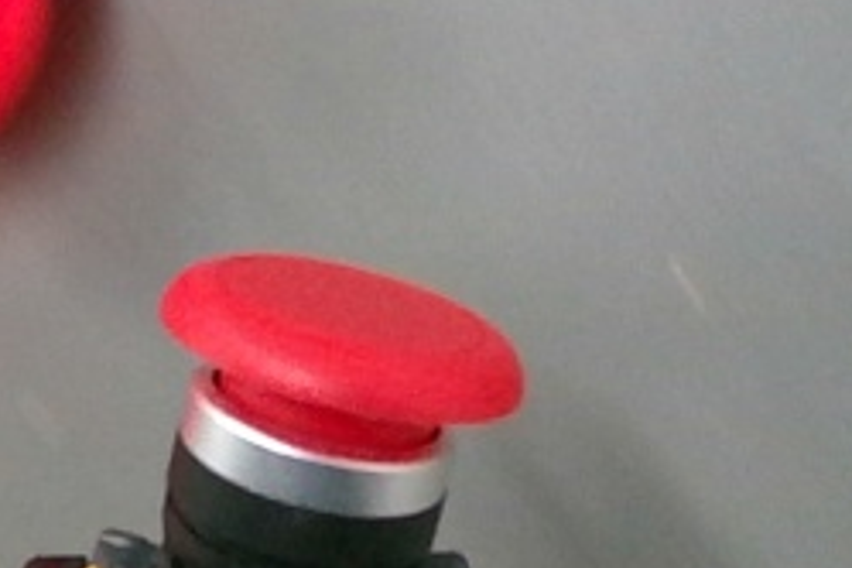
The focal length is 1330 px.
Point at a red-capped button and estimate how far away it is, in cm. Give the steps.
Location: (340, 340)
Edges: (162, 315), (513, 403)
Size in the image = √((513 − 162)² + (403 − 315)²) = 362 px
Physical size ≈ 3.8 cm
Depth = focal length × physical size ÷ size in the image = 1330 × 3.8 ÷ 362 = 14.0 cm
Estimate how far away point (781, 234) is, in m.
0.24
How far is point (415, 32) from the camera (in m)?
0.26
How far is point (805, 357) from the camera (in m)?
0.24
